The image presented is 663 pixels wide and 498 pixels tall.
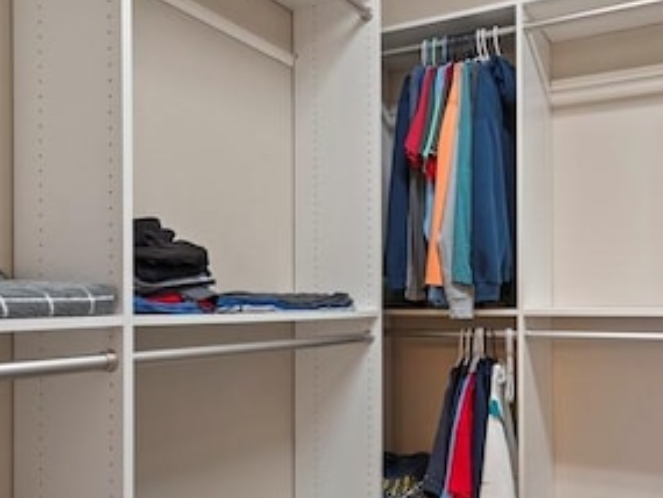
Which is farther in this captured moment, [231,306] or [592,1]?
[592,1]

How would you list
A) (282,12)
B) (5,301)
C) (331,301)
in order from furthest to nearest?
(282,12) > (331,301) > (5,301)

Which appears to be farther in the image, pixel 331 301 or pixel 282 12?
pixel 282 12

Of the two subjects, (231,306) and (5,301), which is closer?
(5,301)

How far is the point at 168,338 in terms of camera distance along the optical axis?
1848 millimetres

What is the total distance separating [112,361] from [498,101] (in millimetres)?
1512

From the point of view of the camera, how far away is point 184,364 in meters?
1.87

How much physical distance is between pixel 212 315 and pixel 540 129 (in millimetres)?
1474

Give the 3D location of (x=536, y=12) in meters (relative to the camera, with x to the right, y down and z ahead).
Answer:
(0.76, -0.86, 2.11)

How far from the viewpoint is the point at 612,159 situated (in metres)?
2.19

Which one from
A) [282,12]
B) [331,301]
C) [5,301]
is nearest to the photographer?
[5,301]

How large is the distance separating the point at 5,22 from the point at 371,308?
117cm

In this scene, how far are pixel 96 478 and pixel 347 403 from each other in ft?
3.00

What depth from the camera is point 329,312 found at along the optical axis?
1.80 metres

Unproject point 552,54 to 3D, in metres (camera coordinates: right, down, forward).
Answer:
(0.92, -0.80, 2.36)

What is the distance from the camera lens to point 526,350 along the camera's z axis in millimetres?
2005

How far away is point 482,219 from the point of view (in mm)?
2012

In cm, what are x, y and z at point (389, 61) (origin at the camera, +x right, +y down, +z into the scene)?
(28, -80, 264)

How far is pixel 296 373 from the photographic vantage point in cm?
223

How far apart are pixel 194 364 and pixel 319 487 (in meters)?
0.65

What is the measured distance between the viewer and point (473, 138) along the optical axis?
2.09 metres

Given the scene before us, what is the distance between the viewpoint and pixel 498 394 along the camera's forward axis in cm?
194

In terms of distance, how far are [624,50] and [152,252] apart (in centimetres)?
185
